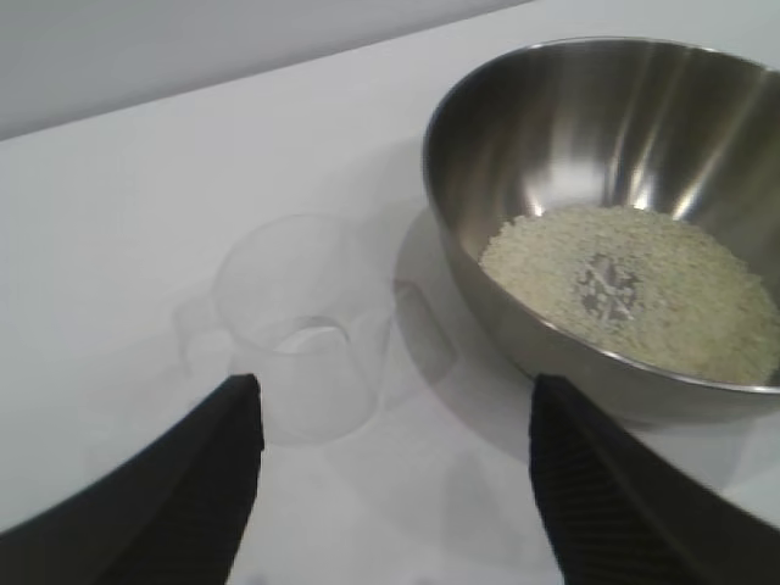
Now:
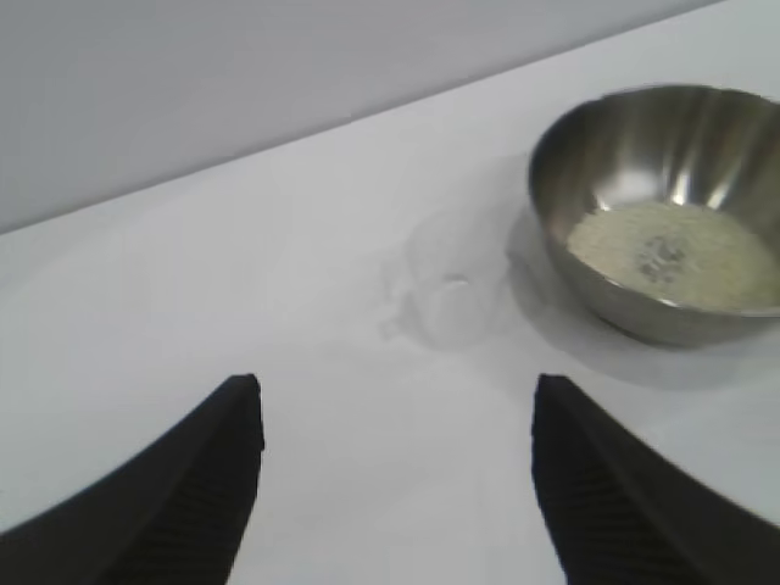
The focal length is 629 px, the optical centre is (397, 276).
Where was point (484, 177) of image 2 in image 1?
[365, 168]
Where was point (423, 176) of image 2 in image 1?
[278, 165]
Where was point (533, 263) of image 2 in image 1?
[434, 295]
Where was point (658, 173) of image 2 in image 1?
[605, 165]
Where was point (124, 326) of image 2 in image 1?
out of view
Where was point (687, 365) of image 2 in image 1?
[664, 453]
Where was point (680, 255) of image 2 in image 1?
[634, 280]
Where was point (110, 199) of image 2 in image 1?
out of view
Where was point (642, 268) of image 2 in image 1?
[585, 301]
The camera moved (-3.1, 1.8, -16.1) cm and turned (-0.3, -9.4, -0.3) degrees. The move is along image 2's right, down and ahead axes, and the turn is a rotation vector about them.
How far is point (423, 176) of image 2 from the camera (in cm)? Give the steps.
Match in image 1: (278, 165)
Lens distortion: small
Corrected for the turn = (278, 165) rotated by (0.3, 9.4, 0.3) degrees = (383, 163)
Parallax in x = 383 - 423 = -40 px
Pixels from centre = 383 - 397 = -14 px
Depth = (focal length · move right - pixels from centre · move ahead) / parallax = (629 · (-3.1) - (-14) · (-16.1)) / (-40) = (-1949.9 - 225.4) / (-40) = -2175.3 / (-40) = 54.4 cm
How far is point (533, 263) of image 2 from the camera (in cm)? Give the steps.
Match in image 1: (434, 295)
Lens distortion: small
Corrected for the turn = (434, 295) rotated by (0.3, 9.4, 0.3) degrees = (539, 293)
Parallax in y = 293 - 263 = 30 px
Pixels from centre = 293 - 276 = 17 px
Depth = (focal length · move down - pixels from centre · move ahead) / parallax = (629 · 1.8 - 17 · (-16.1)) / 30 = (1132.2 - (-273.7)) / 30 = 1405.9 / 30 = 46.9 cm
